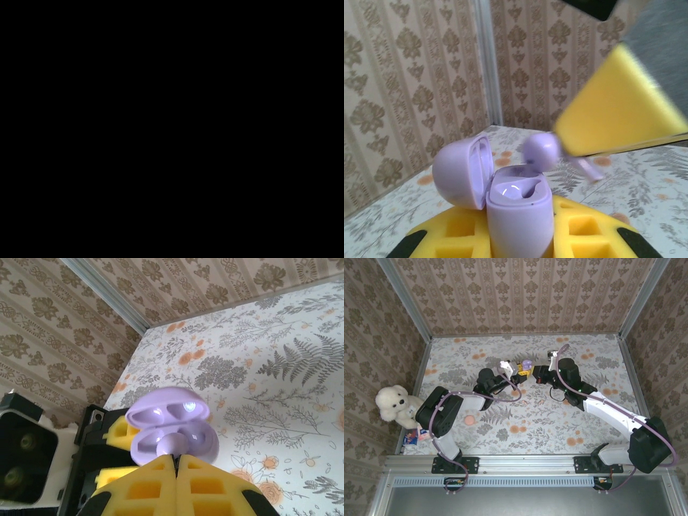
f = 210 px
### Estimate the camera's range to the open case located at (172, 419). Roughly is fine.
118 mm

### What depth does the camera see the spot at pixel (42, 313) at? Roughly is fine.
613 mm

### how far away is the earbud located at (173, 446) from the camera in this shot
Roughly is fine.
94 mm

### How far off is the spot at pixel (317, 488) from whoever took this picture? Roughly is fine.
242 mm

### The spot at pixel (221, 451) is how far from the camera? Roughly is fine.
342 mm

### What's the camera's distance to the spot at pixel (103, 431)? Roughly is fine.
148 mm

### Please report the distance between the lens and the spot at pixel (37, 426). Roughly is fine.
123 mm

